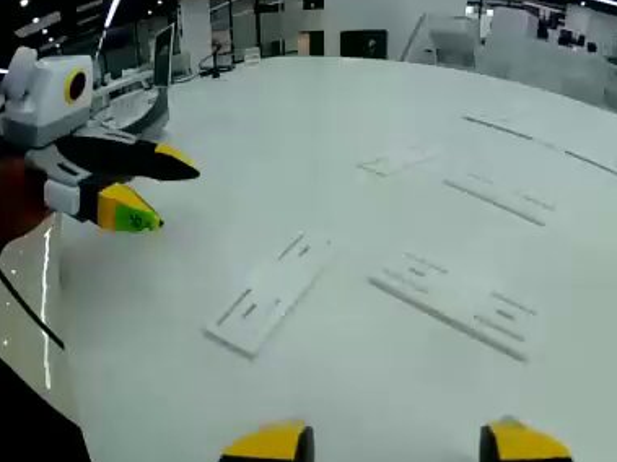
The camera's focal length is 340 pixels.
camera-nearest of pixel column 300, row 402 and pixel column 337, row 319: Pixel column 300, row 402
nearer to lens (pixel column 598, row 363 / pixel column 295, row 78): Pixel column 598, row 363
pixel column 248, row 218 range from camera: 276 mm
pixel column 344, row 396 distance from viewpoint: 139 mm
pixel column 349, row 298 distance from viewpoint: 190 mm
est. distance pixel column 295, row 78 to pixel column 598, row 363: 943 mm
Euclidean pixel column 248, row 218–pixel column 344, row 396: 171 mm
